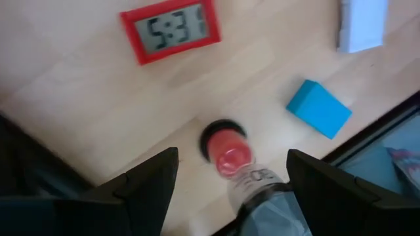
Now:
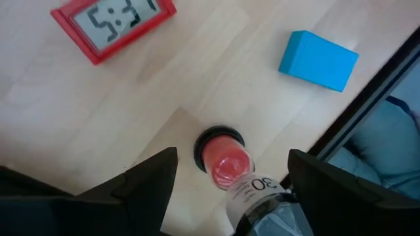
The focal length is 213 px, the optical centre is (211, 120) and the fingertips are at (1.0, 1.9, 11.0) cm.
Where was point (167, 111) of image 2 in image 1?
[184, 117]
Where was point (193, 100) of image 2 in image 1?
[209, 114]
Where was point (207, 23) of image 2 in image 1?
[240, 55]
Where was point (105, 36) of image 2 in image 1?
[155, 43]
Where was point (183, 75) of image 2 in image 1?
[207, 90]
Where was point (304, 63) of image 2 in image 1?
[308, 109]
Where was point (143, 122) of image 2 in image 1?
[161, 122]
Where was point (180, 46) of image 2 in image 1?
[212, 67]
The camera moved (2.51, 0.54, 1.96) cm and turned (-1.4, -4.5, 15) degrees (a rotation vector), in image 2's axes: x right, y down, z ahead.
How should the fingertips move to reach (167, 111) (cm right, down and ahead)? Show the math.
In image 1: (184, 117)
Lens distortion: small
With the camera's turn undone = (184, 117) rotated by (1.4, 4.5, -15) degrees = (200, 117)
Disparity in x = 200 − 167 = 33 px
Pixels from centre = 200 − 211 = -11 px
Depth = (focal length × move right − pixels from centre × move ahead) ÷ disparity = (213 × 2.51 − (-11) × 1.96) ÷ 33 = (534.63 − (-21.56)) ÷ 33 = 556.19 ÷ 33 = 16.9 cm
Right of the camera = (x − centre x) × depth ÷ focal length = (167 − 211) × 16.9 ÷ 213 = -3.5 cm
Down from the camera = (y − centre y) × depth ÷ focal length = (111 − 120) × 16.9 ÷ 213 = -0.7 cm
Offset = (right, down, depth) − fingertips = (-3.5, -0.7, 16.9) − (1.0, 1.9, 11.0) = (-4.5, -2.6, 5.9) cm
If I closed now, would that point be between the fingertips? no
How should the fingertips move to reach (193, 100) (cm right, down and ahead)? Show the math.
In image 1: (209, 114)
Lens distortion: small
With the camera's turn undone = (209, 114) rotated by (1.4, 4.5, -15) degrees = (223, 107)
Disparity in x = 223 − 193 = 30 px
Pixels from centre = 223 − 211 = 12 px
Depth = (focal length × move right − pixels from centre × move ahead) ÷ disparity = (213 × 2.51 − 12 × 1.96) ÷ 30 = (534.63 − 23.52) ÷ 30 = 511.11 ÷ 30 = 17.0 cm
Right of the camera = (x − centre x) × depth ÷ focal length = (193 − 211) × 17.0 ÷ 213 = -1.4 cm
Down from the camera = (y − centre y) × depth ÷ focal length = (100 − 120) × 17.0 ÷ 213 = -1.6 cm
Offset = (right, down, depth) − fingertips = (-1.4, -1.6, 17.0) − (1.0, 1.9, 11.0) = (-2.4, -3.5, 6.0) cm
If I closed now, would that point be between the fingertips? no
